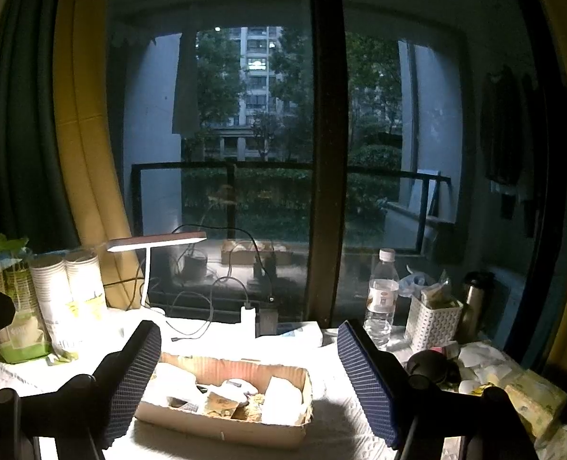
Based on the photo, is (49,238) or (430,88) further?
(430,88)

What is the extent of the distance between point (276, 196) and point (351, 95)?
1.050 feet

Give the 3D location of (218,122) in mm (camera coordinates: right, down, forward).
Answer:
(-152, -266, 670)

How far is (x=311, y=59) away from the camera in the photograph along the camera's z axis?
649 millimetres

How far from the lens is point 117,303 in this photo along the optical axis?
636 millimetres

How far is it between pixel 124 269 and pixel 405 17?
3.345ft

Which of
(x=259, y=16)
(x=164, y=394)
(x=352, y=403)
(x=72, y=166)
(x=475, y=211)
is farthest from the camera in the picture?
(x=475, y=211)

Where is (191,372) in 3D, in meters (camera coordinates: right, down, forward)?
(-0.152, 0.244, 0.440)

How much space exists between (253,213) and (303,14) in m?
0.56

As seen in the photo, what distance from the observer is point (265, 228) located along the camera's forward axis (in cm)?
72.8

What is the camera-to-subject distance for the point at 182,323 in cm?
63.9

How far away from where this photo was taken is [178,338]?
583 mm

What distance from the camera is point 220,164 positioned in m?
0.69

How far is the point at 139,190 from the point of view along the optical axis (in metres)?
0.68

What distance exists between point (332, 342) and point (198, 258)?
0.39 metres

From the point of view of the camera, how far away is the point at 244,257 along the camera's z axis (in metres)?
0.74

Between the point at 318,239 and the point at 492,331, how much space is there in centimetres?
55.5

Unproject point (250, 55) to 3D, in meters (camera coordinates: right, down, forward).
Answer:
(-0.070, -0.441, 0.640)

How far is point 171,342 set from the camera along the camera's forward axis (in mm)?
565

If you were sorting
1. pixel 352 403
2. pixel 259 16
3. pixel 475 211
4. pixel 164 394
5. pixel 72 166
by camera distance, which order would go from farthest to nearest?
1. pixel 475 211
2. pixel 259 16
3. pixel 72 166
4. pixel 352 403
5. pixel 164 394

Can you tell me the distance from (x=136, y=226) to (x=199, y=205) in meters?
0.18

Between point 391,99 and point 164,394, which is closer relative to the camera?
point 164,394

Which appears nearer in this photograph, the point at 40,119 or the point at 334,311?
the point at 40,119
